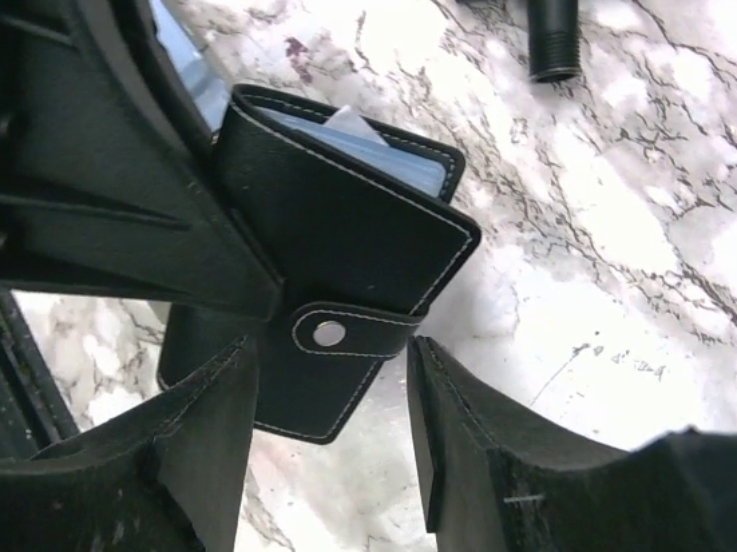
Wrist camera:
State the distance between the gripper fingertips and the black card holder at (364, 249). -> 30 mm
